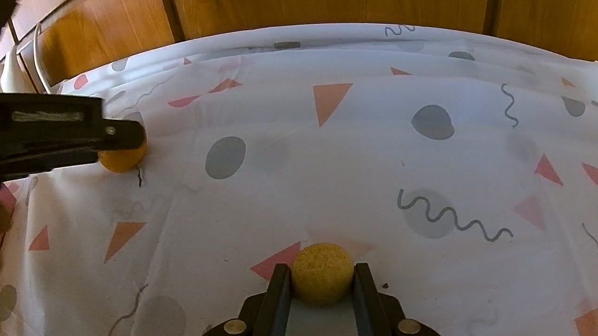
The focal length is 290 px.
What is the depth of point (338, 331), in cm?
10.7
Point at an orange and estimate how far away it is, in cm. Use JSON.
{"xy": [117, 161], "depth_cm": 16.5}
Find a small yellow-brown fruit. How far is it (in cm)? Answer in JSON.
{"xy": [323, 266], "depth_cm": 10.9}
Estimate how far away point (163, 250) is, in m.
0.14
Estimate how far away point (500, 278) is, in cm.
11.2
